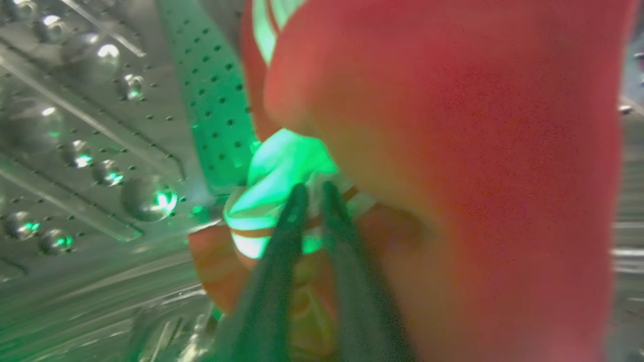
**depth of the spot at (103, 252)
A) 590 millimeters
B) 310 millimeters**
B

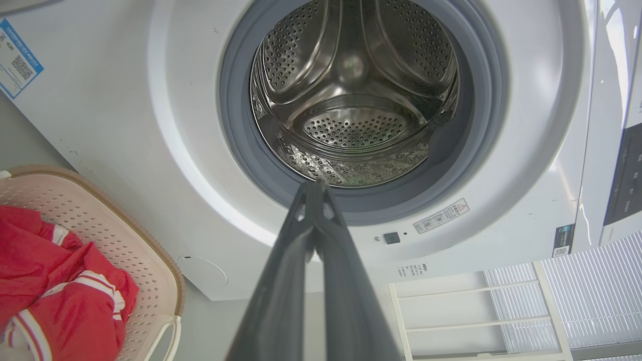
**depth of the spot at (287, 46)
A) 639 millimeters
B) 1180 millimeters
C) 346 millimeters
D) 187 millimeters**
A

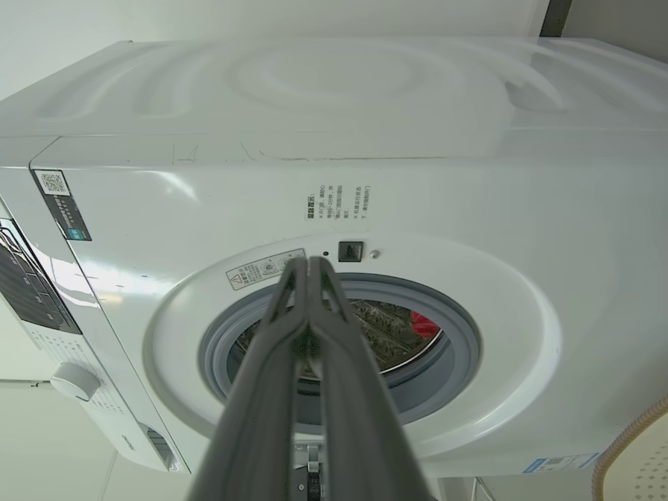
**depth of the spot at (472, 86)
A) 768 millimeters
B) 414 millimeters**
B

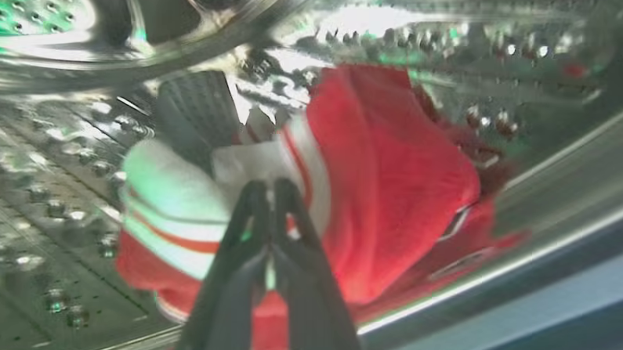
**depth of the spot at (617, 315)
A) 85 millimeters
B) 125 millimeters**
B

